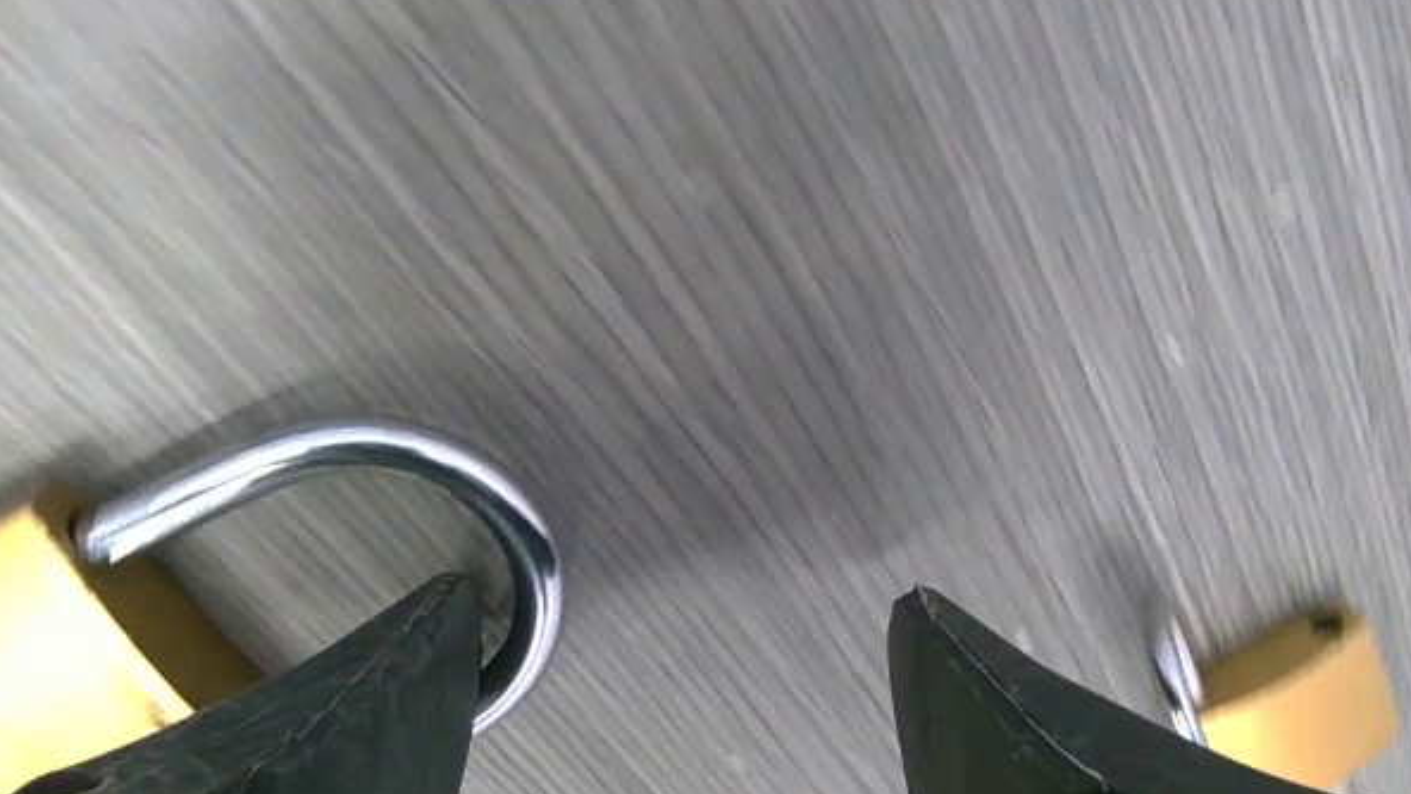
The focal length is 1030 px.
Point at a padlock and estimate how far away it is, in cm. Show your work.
Position in the image: (1283, 706)
Endpoints: (1174, 714), (1389, 690)
Apparent size = sqrt((1389 - 1174)**2 + (714 - 690)**2) = 216 px
Physical size ~ 3.9 cm
Distance from the camera = focal length * physical size / apparent size = 1030 * 3.9 / 216 = 18.6 cm
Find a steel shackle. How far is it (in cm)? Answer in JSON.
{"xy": [146, 516], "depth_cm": 13.3}
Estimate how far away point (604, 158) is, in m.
0.13
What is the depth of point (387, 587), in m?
0.15
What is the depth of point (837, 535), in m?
0.16
